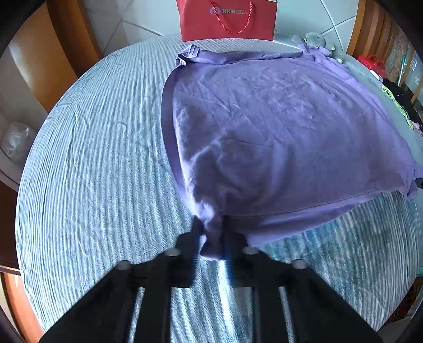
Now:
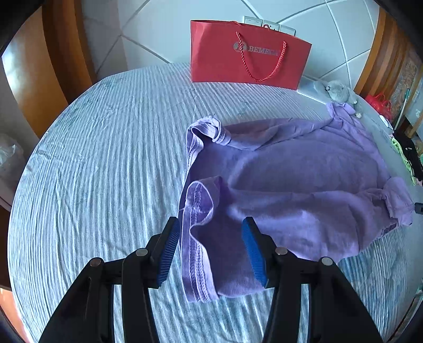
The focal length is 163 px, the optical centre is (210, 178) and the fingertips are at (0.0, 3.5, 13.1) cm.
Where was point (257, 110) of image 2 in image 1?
[232, 49]
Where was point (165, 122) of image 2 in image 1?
[161, 62]
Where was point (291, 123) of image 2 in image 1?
[259, 52]
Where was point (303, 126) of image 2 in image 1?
[270, 54]
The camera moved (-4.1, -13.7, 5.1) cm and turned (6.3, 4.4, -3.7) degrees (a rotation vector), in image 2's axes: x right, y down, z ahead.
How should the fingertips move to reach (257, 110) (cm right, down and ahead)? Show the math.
In image 1: (232, 49)
Lens distortion: too large to triangulate
Depth ≈ 27.1 cm
Right of the camera ≈ 8.7 cm
Down from the camera ≈ -12.4 cm
Offset = (right, down, depth) - fingertips = (8.7, -12.4, 27.1) - (0.0, 3.5, 13.1) = (8.7, -15.9, 14.0) cm
Would closing now pinch that exact spot? no
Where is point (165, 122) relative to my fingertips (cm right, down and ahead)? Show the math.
In image 1: (161, 62)
Lens distortion: too large to triangulate
Depth ≈ 23.6 cm
Right of the camera ≈ -6.9 cm
Down from the camera ≈ -8.6 cm
Offset = (right, down, depth) - fingertips = (-6.9, -8.6, 23.6) - (0.0, 3.5, 13.1) = (-6.9, -12.1, 10.5) cm
Would closing now pinch that exact spot? no
